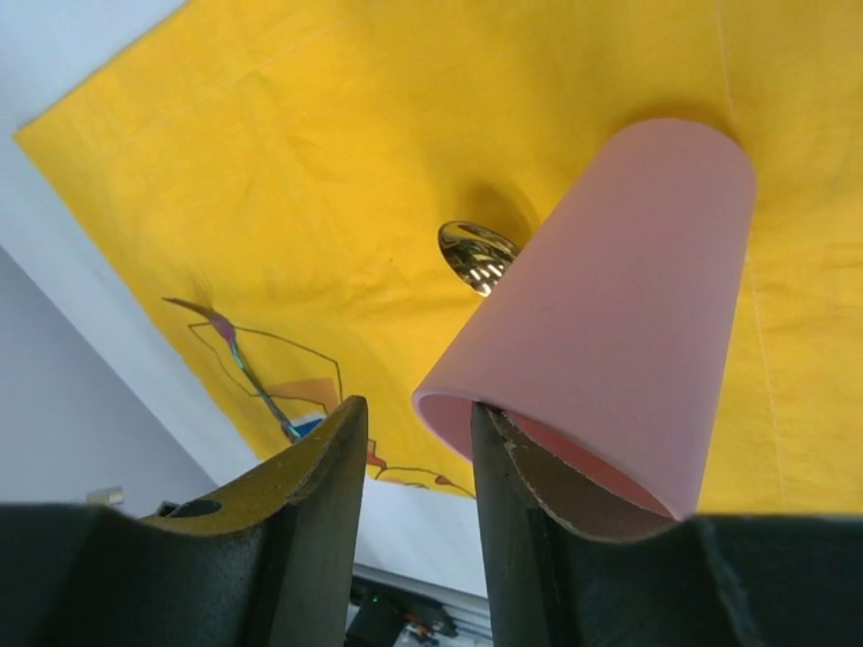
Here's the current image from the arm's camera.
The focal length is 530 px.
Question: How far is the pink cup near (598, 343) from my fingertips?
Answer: around 5.1 cm

